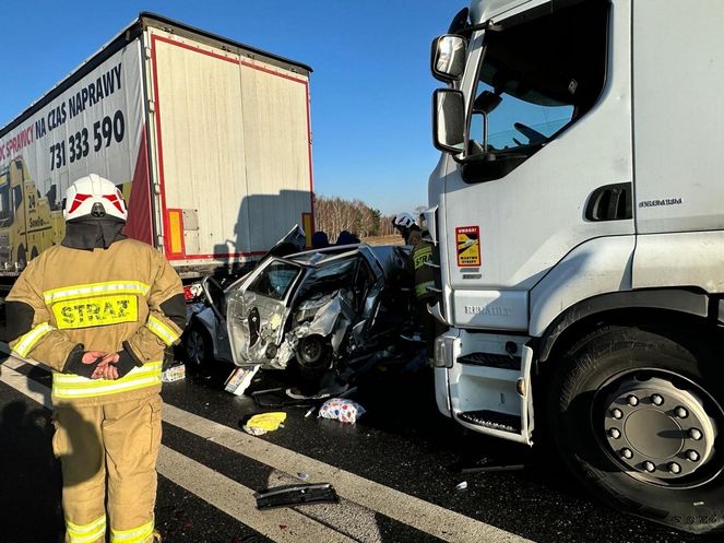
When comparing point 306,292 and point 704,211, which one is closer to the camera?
point 704,211

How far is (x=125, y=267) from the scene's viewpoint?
226 centimetres

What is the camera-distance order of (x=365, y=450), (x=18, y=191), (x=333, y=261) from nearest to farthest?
(x=365, y=450)
(x=333, y=261)
(x=18, y=191)

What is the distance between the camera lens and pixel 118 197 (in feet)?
7.62

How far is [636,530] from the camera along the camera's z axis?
2495 millimetres

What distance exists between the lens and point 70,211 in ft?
7.23

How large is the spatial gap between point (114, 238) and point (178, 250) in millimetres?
4407

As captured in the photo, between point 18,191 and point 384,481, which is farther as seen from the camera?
point 18,191

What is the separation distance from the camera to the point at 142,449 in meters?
2.32

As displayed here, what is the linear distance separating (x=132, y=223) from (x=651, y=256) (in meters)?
6.27

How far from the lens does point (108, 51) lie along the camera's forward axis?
22.4 feet

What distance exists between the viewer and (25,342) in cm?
210

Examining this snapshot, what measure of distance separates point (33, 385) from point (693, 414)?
6.37 metres

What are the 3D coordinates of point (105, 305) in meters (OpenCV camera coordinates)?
(-1.14, 0.15, 2.23)

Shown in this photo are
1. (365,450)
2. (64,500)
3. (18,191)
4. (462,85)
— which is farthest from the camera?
(18,191)

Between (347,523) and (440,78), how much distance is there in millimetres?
2518

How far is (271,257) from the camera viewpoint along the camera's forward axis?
226 inches

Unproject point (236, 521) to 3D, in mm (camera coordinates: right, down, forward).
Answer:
(-693, 1380, 2762)

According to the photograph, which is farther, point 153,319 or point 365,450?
point 365,450

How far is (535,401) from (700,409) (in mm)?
829

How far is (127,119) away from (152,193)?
1185 millimetres

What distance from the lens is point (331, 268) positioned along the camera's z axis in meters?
5.85

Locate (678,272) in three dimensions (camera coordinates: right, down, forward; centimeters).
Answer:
(143, 1, 225)
